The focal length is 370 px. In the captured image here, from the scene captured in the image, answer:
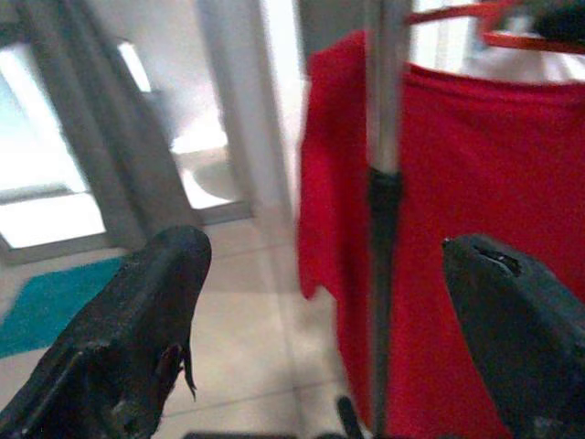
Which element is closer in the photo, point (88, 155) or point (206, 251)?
point (206, 251)

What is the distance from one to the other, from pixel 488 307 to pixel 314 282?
42.4 centimetres

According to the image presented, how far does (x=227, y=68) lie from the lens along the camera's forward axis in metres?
1.076

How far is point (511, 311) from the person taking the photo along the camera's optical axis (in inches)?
2.85

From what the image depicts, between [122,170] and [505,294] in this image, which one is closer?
[505,294]

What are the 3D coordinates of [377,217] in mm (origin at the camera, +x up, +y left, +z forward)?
(3, -63, 291)

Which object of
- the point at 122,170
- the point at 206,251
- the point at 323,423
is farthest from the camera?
the point at 122,170

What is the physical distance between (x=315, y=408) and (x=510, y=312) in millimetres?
870

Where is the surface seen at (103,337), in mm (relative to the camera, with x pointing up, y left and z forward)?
(-18, 30, 58)

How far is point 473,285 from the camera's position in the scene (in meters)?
0.085

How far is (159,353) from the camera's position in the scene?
0.070 metres

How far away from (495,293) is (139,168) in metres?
1.068

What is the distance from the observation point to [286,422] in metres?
0.824

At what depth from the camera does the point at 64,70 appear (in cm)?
85.8

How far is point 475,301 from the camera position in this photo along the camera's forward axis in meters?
0.085

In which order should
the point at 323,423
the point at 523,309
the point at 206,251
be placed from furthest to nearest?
the point at 323,423 > the point at 206,251 > the point at 523,309

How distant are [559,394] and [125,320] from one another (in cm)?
7.2

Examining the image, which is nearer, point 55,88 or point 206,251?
point 206,251

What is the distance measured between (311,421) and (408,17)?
827mm

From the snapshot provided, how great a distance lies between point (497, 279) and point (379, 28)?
0.194m

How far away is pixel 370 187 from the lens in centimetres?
28.4

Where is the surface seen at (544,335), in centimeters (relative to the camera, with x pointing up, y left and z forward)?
(-2.0, -4.2, 6.4)

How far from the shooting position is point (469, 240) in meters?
0.091
